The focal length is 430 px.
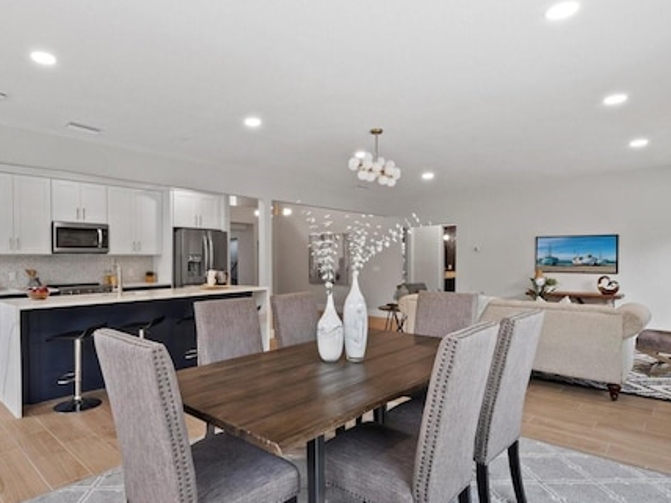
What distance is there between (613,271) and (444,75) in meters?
5.55

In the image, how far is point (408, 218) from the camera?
9.29 meters

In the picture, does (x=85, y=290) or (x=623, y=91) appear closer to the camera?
(x=623, y=91)

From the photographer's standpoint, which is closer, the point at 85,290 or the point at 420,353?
the point at 420,353

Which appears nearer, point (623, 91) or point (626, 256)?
point (623, 91)

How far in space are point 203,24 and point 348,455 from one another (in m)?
2.31

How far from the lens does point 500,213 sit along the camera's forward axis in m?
8.28

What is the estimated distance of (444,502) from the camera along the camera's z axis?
1.59m

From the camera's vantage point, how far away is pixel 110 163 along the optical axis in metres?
4.73

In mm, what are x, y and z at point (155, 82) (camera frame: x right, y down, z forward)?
(-1354, -1262, 3069)

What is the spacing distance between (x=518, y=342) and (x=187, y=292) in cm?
328

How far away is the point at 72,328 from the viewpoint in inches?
136

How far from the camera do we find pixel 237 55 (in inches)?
108

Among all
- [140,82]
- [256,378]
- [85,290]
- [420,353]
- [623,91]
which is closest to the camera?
[256,378]

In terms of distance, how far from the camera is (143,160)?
5041 mm

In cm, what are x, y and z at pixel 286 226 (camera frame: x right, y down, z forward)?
(-135, -63, 1093)

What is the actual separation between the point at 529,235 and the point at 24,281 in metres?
7.79

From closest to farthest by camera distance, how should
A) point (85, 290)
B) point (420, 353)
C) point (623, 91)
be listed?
point (420, 353) < point (623, 91) < point (85, 290)

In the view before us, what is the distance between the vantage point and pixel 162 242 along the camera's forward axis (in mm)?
5572

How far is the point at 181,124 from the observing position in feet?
13.3

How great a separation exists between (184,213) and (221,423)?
4710 mm

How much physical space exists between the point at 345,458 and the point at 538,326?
1106mm

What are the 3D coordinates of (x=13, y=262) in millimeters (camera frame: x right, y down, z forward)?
(-3917, 130, 4665)
